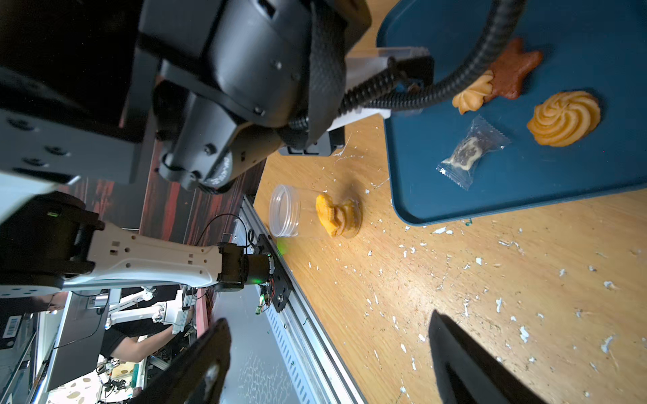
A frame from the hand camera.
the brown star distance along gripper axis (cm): 17.2
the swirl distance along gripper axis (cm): 12.4
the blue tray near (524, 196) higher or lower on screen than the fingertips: higher
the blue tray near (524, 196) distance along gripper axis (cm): 11.8
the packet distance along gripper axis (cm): 15.4
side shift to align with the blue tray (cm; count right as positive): 17.2
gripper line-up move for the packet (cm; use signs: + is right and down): (13.7, -2.9)
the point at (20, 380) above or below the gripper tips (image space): below
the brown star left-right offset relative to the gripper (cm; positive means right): 16.5
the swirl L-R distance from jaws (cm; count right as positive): 18.4
